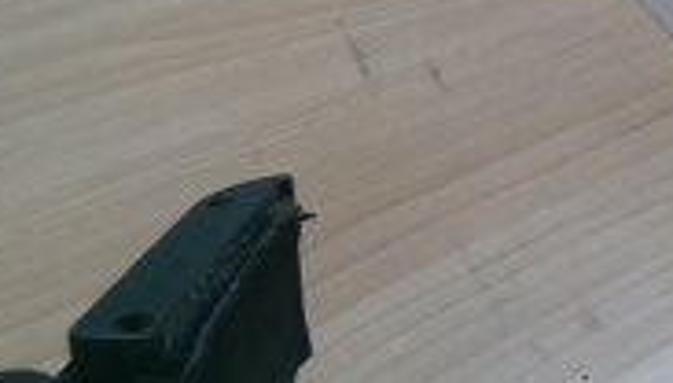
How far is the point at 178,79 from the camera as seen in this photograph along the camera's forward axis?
0.279 metres

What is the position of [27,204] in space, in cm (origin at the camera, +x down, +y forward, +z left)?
(0.4, 25.6, 8.9)

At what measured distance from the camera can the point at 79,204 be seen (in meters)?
0.254

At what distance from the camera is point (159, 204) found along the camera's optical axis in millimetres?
249

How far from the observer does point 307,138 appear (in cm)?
25.6

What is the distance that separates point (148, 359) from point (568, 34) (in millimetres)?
229

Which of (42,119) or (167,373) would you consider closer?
(167,373)

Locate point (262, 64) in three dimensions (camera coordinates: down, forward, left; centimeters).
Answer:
(-4.3, 27.8, 2.3)

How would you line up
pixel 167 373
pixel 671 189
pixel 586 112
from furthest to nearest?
pixel 586 112 > pixel 671 189 > pixel 167 373

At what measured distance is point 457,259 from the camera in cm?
22.2

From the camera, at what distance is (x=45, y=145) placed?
0.269 m

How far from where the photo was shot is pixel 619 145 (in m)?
0.236

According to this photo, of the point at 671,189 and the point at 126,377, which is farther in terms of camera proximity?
the point at 671,189

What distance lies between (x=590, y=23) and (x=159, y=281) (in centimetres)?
22.7

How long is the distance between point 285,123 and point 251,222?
0.568ft

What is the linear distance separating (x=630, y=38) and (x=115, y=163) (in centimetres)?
17.2

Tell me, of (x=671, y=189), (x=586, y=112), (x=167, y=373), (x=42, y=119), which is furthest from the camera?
(x=42, y=119)

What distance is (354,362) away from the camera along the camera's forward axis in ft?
0.688

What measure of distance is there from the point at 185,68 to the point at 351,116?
0.061 m

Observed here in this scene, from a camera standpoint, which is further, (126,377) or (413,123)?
(413,123)

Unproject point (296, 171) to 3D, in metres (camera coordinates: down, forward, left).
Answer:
(-0.006, 0.249, 0.011)

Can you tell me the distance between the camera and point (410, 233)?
0.754 feet

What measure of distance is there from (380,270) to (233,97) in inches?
3.27
